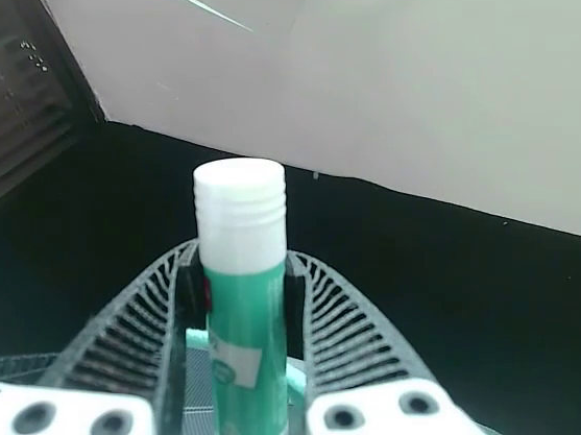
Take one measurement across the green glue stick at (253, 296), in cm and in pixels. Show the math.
Physical size ≈ 1.9 cm
Endpoints: (209, 298), (283, 295)
Size in pixels = √((283 - 209)² + (298 - 295)²) = 74 px
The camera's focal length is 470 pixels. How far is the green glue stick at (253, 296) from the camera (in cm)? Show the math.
Distance = focal length × physical size / size in pixels = 470 × 1.9 / 74 = 12.1 cm
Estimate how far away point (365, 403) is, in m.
0.08
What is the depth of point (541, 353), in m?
0.32
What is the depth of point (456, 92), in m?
0.34
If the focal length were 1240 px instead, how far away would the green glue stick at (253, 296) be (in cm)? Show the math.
Distance = focal length × physical size / size in pixels = 1240 × 1.9 / 74 = 31.8 cm
